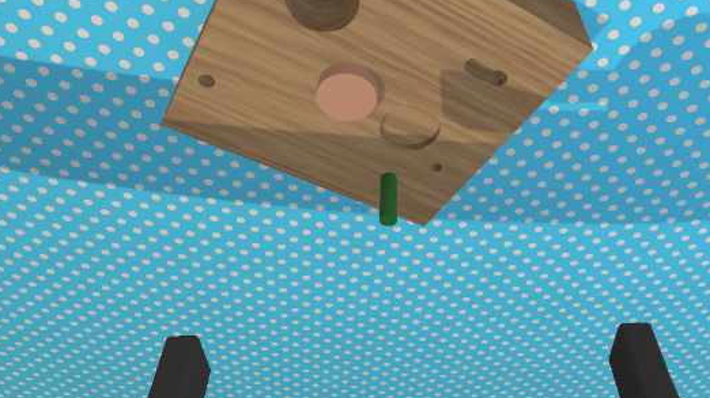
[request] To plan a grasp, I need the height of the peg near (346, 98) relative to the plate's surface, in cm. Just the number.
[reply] 0.8
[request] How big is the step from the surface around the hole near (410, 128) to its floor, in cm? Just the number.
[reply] 0.4
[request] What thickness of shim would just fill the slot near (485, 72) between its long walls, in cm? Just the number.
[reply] 0.8
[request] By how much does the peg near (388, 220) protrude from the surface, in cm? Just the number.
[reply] 2.7
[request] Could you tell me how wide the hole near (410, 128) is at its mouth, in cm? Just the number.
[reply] 2.7
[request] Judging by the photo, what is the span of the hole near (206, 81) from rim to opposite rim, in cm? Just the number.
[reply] 0.7
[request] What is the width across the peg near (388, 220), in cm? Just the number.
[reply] 0.8
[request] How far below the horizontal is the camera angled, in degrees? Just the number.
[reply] 42
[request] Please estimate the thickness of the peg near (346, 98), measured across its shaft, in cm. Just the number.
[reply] 2.5
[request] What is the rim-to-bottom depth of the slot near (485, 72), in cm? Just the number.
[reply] 1.1
